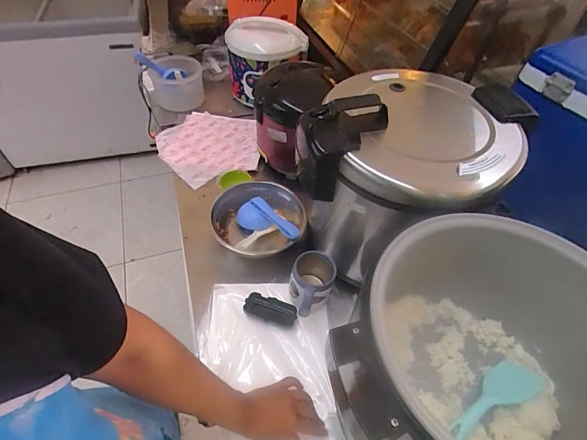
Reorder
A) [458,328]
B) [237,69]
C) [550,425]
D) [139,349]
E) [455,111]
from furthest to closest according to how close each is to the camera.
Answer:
1. [237,69]
2. [455,111]
3. [458,328]
4. [550,425]
5. [139,349]

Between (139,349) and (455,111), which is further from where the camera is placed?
(455,111)

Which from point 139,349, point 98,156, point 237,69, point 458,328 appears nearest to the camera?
point 139,349

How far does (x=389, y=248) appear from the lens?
47.7cm

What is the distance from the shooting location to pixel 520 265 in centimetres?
54.0

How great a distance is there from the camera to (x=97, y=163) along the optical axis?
241.5 centimetres

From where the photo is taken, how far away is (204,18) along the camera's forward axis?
1656 millimetres

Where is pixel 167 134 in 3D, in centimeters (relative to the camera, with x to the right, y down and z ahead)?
(-42.4, -28.8, 115.5)

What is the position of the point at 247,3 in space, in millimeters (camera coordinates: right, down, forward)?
(-192, -902, 1425)

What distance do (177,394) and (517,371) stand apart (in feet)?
1.803

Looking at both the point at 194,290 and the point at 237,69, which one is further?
the point at 237,69

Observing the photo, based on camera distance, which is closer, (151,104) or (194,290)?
(194,290)

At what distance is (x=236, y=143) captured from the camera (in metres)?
1.140

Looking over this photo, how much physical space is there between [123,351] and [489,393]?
1.757ft

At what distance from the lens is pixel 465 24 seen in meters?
0.850

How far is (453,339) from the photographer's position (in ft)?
1.990

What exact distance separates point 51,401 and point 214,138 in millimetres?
995

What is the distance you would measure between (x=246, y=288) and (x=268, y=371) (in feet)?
0.635

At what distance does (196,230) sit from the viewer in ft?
3.020

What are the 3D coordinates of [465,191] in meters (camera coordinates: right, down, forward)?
(0.271, -0.044, 0.539)

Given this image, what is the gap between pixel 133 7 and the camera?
7.031 ft

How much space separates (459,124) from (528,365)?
51.0 cm

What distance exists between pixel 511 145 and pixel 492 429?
464 mm
